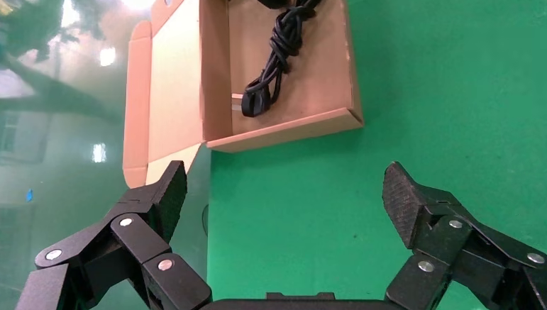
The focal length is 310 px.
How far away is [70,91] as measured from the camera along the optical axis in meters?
0.625

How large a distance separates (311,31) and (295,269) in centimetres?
27.7

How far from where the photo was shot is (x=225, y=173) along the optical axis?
0.403 m

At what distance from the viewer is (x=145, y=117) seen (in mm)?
496

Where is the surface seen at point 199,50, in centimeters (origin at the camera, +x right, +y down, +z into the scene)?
(-10.1, -14.1, 41.5)

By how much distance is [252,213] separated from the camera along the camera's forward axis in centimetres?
37.5

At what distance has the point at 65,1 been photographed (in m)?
0.691

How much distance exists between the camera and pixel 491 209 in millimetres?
266

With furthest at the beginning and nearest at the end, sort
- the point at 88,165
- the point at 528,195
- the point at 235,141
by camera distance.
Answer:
the point at 88,165, the point at 235,141, the point at 528,195

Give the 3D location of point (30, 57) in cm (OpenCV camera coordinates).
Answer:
(-59.6, -24.0, 73.6)

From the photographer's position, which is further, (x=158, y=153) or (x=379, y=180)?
(x=158, y=153)

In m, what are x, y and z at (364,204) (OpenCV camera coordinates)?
(0.092, 0.050, 0.315)

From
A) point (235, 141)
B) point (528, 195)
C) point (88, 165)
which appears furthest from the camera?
point (88, 165)

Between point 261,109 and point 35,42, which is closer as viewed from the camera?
point 261,109

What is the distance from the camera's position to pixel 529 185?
25.6cm

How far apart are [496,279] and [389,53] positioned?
0.275 meters

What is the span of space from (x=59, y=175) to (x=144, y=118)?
26.4 cm

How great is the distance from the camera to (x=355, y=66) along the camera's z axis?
13.19 inches

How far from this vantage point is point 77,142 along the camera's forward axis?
590 mm

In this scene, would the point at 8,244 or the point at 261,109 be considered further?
the point at 8,244

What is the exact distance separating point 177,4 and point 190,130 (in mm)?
215

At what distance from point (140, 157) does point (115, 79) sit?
0.177m

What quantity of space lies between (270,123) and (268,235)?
13.4 centimetres
